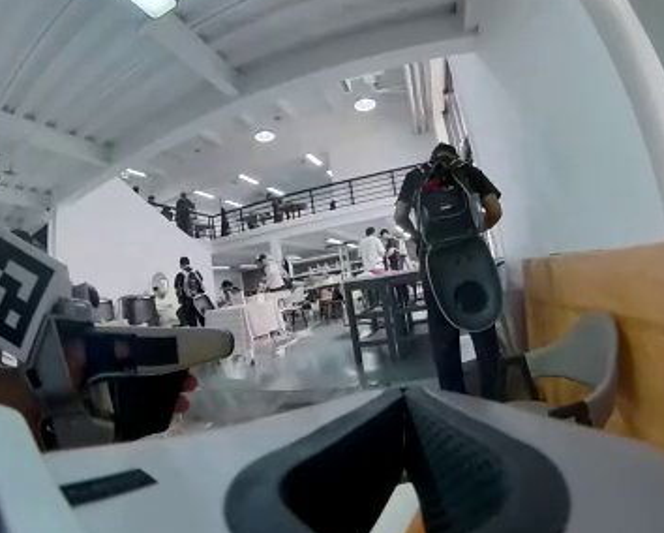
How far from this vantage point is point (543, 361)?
0.911 metres

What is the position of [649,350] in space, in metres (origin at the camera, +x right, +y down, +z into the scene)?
(0.877, 0.265, 0.475)

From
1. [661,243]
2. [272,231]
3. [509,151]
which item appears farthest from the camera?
[272,231]

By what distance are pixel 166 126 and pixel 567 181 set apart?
3134 mm

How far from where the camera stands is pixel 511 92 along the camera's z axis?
125.5 centimetres

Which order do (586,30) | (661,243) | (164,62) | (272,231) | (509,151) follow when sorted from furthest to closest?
(272,231)
(164,62)
(509,151)
(586,30)
(661,243)

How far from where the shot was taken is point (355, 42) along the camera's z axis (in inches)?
70.08

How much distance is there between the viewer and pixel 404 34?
1.653m

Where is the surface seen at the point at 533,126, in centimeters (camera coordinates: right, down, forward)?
(99.0, -71.8, 109.3)

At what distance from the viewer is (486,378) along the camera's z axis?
1.382 meters

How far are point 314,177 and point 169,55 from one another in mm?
3232

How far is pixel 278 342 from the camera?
3.817 m

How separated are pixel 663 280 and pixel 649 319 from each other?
13.8 cm

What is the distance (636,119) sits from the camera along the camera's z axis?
423 millimetres

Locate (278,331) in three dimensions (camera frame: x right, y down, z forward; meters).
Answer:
(-0.712, 0.844, 3.766)

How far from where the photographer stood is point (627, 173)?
0.520m

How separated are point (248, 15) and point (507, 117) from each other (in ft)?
6.133

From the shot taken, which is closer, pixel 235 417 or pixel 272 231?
pixel 235 417

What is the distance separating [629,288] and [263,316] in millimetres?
3395

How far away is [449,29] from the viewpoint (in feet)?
5.044

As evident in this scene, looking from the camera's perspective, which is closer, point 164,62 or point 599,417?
point 599,417

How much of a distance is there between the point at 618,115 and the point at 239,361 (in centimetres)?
365.0

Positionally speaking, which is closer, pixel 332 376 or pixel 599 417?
pixel 599 417
